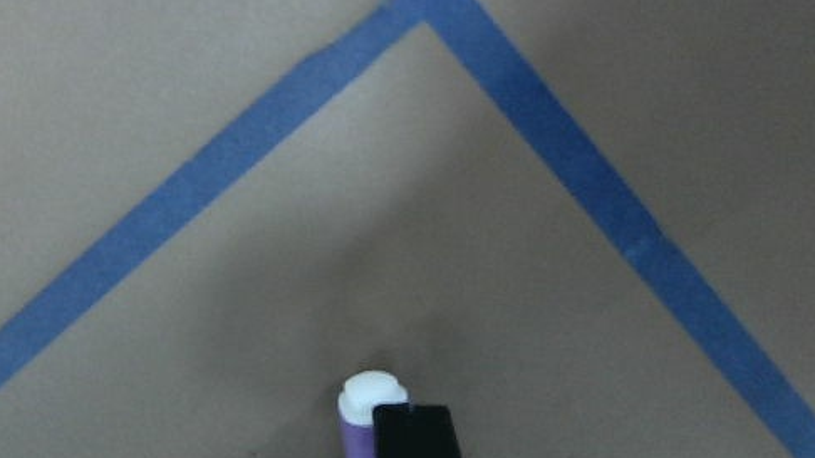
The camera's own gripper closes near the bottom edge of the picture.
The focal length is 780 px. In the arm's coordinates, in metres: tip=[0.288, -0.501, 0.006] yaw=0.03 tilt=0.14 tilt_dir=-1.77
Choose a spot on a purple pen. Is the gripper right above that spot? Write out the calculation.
Purple pen: pixel (373, 388)
Spot straight below the gripper: (407, 407)
Offset right in the image: about -0.008 m
Offset up in the image: about 0.007 m
Image right, in the arm's axes = (cos(yaw), sin(yaw)) = (cos(0.03), sin(0.03)) = (1.000, 0.030)
Image up, in the arm's axes = (-sin(yaw), cos(yaw)) = (-0.030, 1.000)
Move = offset right * image right + offset up * image up = -0.008 * (1.000, 0.030) + 0.007 * (-0.030, 1.000) = (-0.008, 0.007) m
Goal = tip + move = (0.288, -0.501) + (-0.008, 0.007) = (0.280, -0.494) m
Length of the move = sqrt((-0.008)^2 + 0.007^2) = 0.011 m
Lined up (within 0.02 m)? 0.011 < 0.02, so yes
